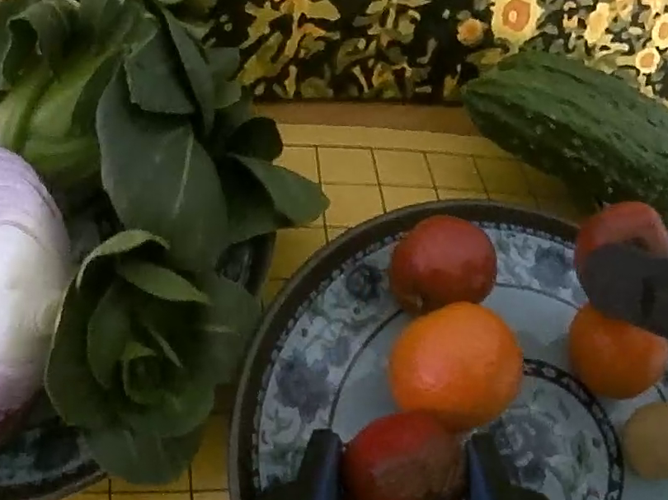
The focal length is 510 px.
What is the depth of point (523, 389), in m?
0.157
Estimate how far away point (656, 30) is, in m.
0.231
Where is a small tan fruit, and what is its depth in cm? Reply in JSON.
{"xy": [656, 441], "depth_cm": 13.8}
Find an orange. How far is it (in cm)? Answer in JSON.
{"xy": [456, 365], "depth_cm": 12.0}
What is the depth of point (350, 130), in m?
0.211
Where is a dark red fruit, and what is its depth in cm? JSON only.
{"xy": [406, 475], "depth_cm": 10.6}
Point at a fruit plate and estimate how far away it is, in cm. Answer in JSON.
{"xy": [287, 381], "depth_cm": 13.2}
